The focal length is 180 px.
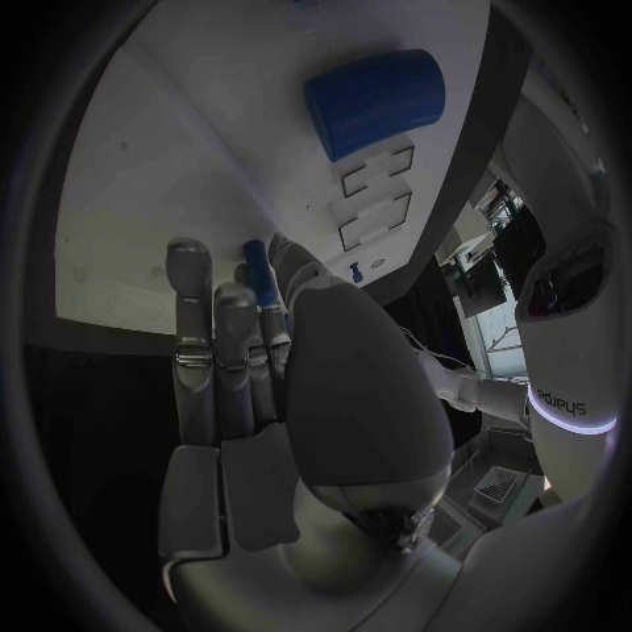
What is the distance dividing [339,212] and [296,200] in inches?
1.35

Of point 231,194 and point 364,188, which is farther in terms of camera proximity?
point 364,188

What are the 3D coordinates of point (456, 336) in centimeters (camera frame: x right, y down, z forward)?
(119.9, 15.6, 119.8)

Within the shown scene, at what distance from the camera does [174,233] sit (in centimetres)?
8.3

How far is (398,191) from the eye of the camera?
12.1 centimetres

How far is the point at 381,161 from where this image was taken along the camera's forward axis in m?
0.099

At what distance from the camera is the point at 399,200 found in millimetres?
127

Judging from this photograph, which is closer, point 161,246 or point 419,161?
point 161,246

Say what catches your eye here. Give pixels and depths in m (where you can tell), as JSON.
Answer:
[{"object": "thick cylinder", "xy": [375, 104]}, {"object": "small blue peg", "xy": [257, 273], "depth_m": 0.118}]

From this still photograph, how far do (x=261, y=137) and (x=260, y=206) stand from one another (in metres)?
0.034

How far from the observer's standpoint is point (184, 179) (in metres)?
0.063

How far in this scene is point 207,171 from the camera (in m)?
0.066

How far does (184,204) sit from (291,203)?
0.074 metres

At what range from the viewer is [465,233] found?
1.117m

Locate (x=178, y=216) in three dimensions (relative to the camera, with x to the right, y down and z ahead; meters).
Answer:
(-0.075, -0.043, 0.076)

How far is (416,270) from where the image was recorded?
438mm

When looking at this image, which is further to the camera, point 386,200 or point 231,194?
point 386,200

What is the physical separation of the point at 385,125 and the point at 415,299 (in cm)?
150.4
